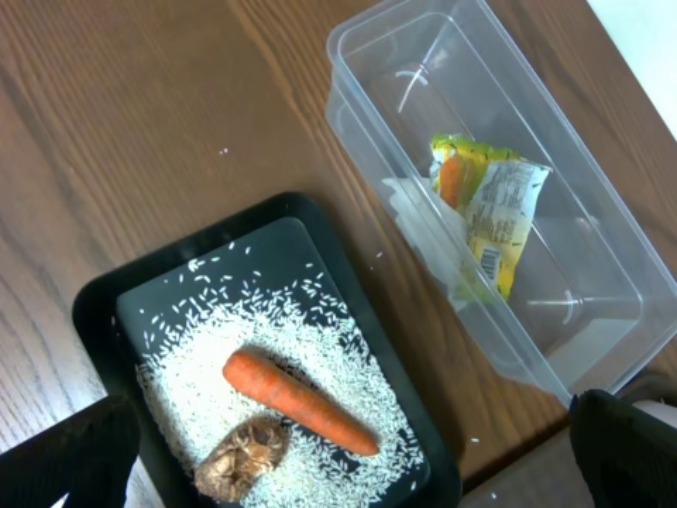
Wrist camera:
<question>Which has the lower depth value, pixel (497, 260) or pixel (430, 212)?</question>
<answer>pixel (430, 212)</answer>
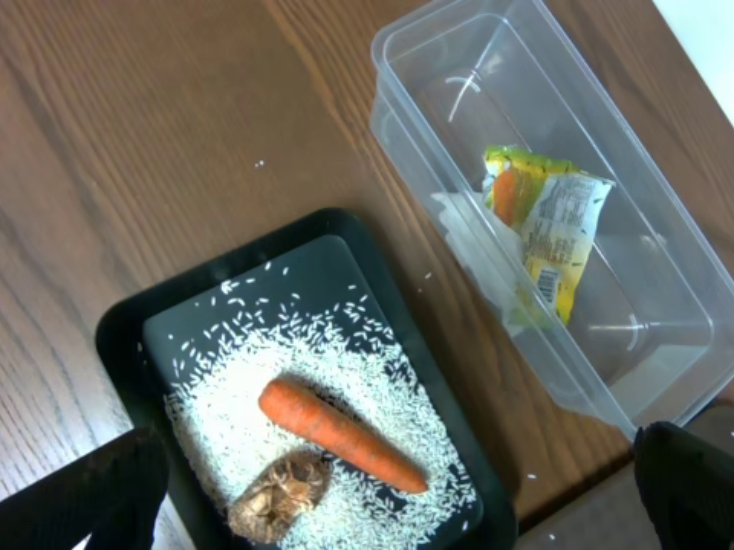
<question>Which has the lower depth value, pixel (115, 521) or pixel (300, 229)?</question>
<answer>pixel (115, 521)</answer>
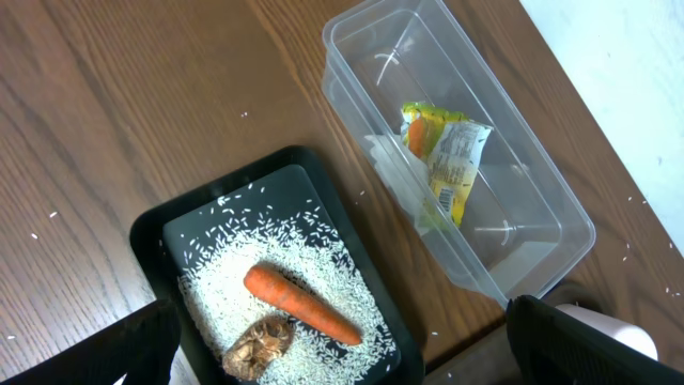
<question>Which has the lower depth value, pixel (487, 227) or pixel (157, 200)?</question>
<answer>pixel (157, 200)</answer>
